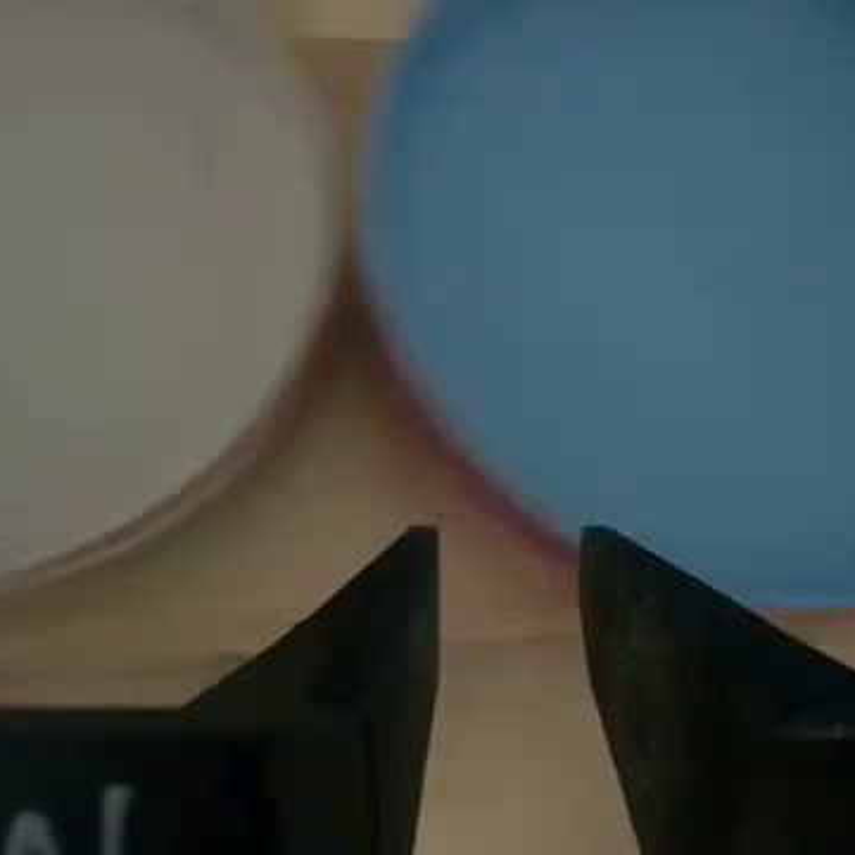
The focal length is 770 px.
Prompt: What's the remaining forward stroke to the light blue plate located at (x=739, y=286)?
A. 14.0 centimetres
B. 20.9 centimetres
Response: A. 14.0 centimetres

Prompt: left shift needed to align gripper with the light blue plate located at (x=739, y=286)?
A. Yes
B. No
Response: B. No

